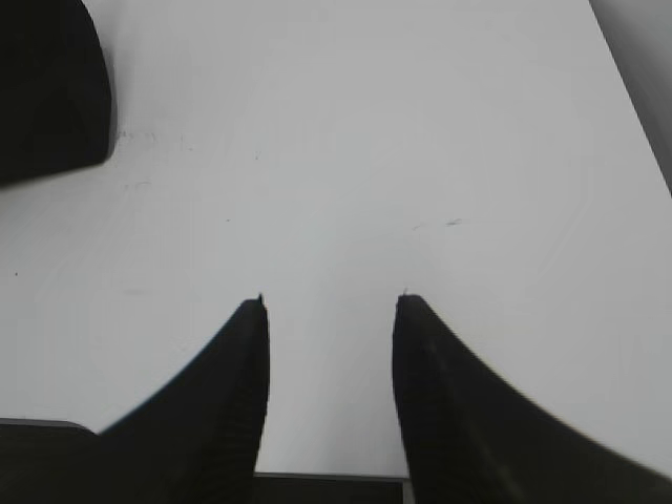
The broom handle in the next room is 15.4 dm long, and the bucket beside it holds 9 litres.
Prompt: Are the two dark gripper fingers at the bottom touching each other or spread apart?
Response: Spread apart

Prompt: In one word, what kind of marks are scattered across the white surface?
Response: Scuffs

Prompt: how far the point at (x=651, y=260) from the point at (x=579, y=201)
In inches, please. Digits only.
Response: 2.4

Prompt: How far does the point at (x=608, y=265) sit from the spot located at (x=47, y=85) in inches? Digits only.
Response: 15.0

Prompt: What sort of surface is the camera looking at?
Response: It is looking at a plain, flat white surface with a few small dark marks.

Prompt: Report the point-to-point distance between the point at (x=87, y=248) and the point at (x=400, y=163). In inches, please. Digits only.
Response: 9.0

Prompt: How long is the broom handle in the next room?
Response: 15.4 dm

